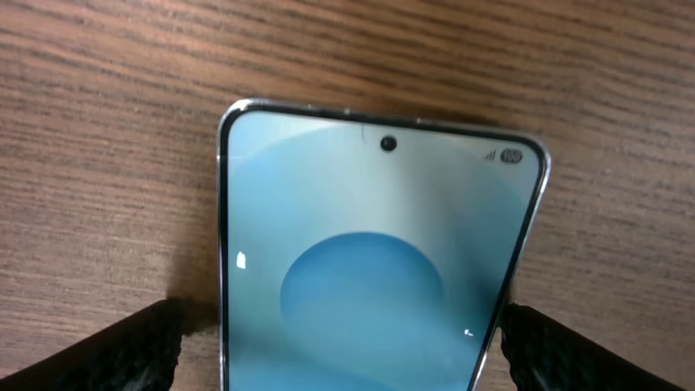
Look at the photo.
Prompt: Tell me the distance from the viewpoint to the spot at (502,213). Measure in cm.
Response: around 8.3 centimeters

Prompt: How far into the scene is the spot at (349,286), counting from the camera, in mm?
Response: around 89 millimeters

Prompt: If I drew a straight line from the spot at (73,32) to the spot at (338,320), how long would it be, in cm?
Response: around 8.9 centimeters

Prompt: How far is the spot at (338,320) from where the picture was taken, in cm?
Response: around 9.3 centimeters

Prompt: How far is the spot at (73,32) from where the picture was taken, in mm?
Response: around 73 millimeters

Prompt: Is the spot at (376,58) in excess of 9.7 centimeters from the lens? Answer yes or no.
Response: no

